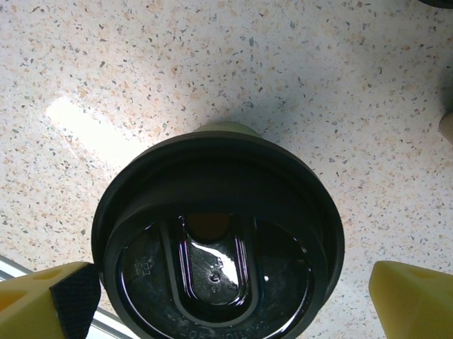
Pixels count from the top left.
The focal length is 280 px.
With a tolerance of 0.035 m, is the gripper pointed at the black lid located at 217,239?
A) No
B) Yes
B
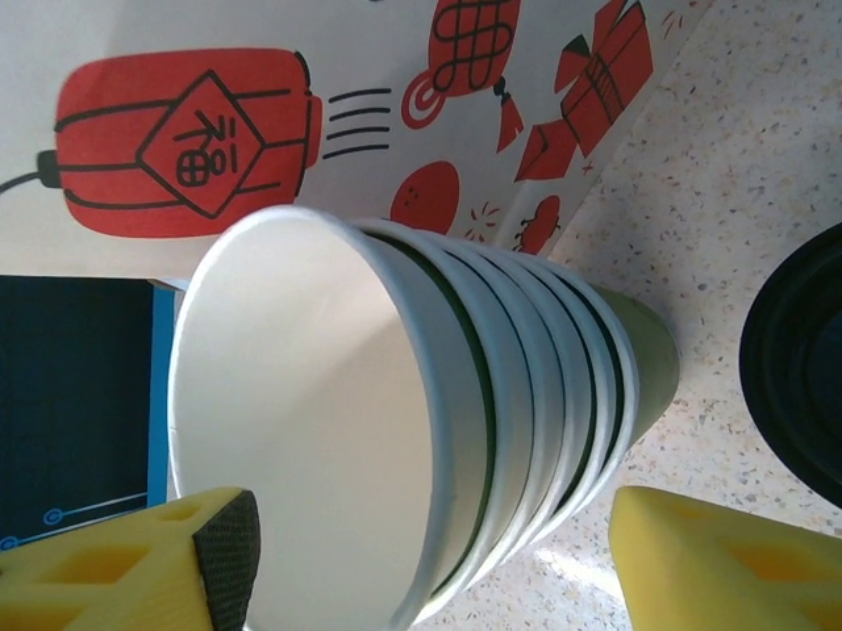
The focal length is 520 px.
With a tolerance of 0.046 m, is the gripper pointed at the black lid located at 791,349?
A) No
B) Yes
A
